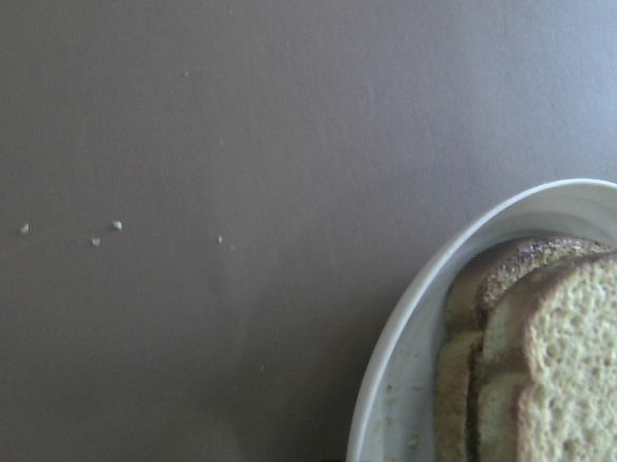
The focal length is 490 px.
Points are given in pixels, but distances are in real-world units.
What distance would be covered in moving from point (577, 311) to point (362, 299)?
76mm

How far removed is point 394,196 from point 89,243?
11.8cm

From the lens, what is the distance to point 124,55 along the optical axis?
176 millimetres

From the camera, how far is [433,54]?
0.714 ft

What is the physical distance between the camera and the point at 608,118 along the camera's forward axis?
247mm

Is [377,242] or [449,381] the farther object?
[377,242]

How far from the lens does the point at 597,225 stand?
0.664ft

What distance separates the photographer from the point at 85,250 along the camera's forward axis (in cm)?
16.5

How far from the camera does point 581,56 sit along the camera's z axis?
0.807ft

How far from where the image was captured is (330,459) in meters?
0.18

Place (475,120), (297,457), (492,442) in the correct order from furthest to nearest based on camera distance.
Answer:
1. (475,120)
2. (297,457)
3. (492,442)

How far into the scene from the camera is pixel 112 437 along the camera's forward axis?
0.16 meters

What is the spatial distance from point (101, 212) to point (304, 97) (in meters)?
0.09

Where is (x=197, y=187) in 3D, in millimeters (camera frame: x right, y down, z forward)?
(-41, -16, 179)

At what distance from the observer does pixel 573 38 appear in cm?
24.5

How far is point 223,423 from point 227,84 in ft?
0.41

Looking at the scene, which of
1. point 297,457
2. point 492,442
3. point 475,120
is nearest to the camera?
point 492,442

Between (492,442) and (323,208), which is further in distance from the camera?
(323,208)

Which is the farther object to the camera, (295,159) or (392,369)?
(295,159)

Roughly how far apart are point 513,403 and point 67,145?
169mm

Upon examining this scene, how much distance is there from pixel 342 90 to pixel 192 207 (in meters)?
0.08

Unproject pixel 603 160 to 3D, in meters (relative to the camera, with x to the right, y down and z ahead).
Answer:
(0.148, -0.036, 0.243)

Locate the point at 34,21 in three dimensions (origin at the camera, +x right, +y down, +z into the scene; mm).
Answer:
(-94, -72, 168)
